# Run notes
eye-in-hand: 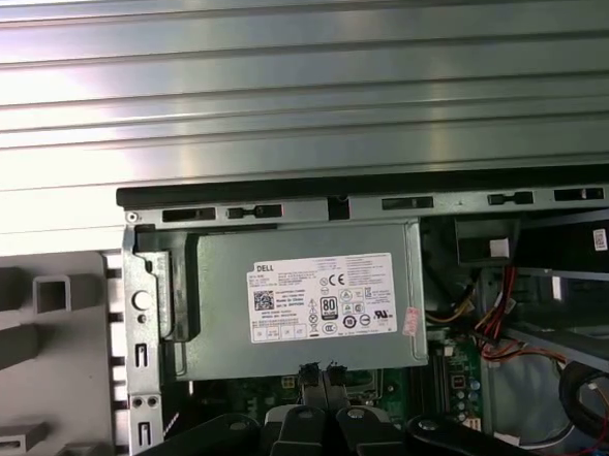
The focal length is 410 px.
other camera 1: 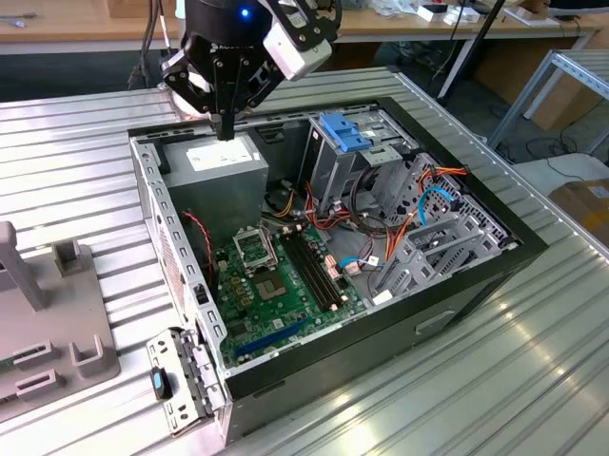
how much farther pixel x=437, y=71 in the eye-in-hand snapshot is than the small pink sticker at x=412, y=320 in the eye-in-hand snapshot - 17 centimetres.
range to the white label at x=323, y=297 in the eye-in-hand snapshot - 21 centimetres.
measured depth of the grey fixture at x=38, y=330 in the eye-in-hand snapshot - 35 centimetres.
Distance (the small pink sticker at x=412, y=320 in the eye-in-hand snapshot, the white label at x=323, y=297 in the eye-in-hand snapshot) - 5 centimetres.
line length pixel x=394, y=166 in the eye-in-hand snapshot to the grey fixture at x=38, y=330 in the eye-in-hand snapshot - 35 centimetres.
